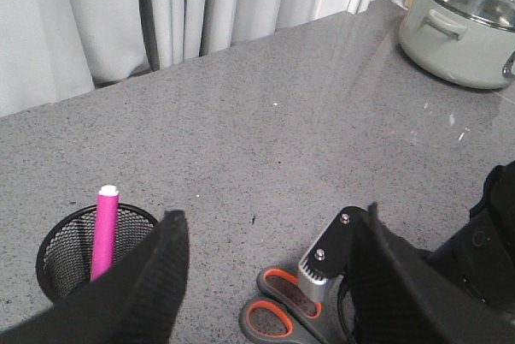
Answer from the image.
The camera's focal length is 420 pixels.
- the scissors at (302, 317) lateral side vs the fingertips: Right
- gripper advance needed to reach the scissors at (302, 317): 21 centimeters
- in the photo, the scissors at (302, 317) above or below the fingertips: Below
